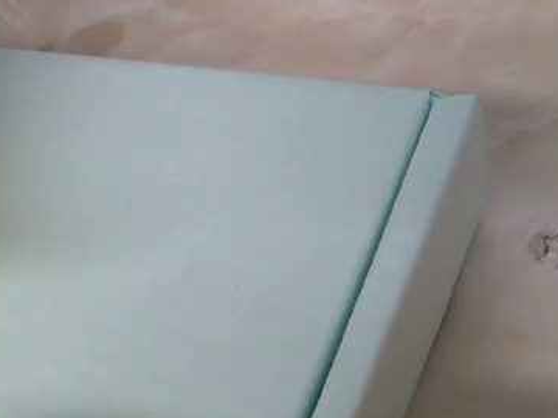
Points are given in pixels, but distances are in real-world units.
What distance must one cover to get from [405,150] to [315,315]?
1.21 inches

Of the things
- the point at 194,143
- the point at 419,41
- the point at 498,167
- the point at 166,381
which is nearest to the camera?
the point at 166,381

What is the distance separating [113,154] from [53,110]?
23mm

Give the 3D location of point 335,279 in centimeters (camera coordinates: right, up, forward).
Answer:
(0.9, -1.1, 9.5)

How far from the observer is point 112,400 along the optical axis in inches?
3.78

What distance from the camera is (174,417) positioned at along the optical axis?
0.09 m

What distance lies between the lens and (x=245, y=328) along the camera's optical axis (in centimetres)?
9.5

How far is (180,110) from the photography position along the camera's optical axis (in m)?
0.12

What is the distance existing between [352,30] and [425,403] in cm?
10.0

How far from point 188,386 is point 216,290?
1.6cm

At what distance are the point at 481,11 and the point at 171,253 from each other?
3.99 inches

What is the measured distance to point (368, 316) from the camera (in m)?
0.09

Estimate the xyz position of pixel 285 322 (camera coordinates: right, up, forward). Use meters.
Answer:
(0.001, -0.018, 0.094)

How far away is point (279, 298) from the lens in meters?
0.10

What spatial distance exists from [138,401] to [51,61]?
0.282 feet

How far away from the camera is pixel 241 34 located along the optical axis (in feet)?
0.60

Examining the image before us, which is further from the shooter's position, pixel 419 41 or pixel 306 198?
pixel 419 41

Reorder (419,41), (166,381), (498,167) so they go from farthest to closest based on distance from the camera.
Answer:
(419,41) > (498,167) > (166,381)

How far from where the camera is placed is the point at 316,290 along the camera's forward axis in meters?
0.10

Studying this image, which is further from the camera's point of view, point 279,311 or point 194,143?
point 194,143

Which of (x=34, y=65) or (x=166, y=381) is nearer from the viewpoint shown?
(x=166, y=381)

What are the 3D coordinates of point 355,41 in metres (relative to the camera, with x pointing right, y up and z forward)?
(0.020, 0.044, 0.168)

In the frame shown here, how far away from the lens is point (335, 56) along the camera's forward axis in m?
0.17
